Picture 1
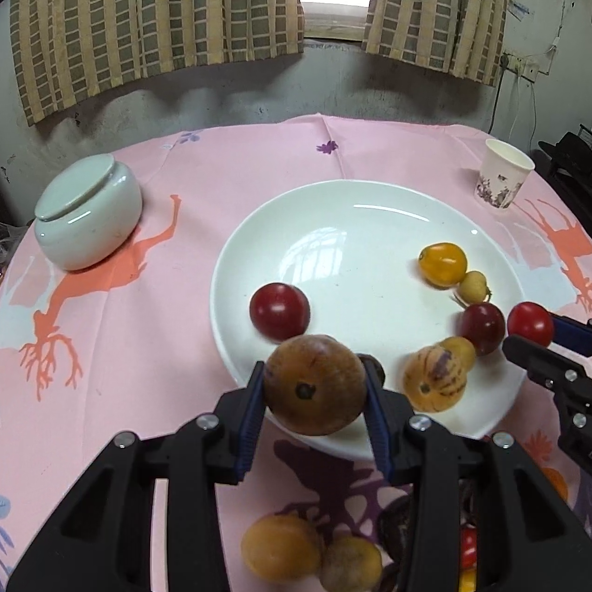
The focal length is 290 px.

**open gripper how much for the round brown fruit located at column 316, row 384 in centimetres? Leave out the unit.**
3.6

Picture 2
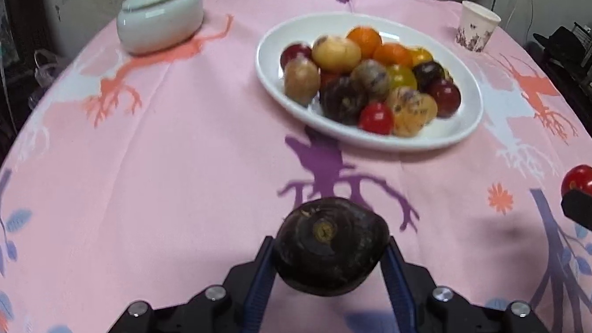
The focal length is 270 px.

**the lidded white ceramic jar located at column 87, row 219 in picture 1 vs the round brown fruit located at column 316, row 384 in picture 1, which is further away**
lidded white ceramic jar

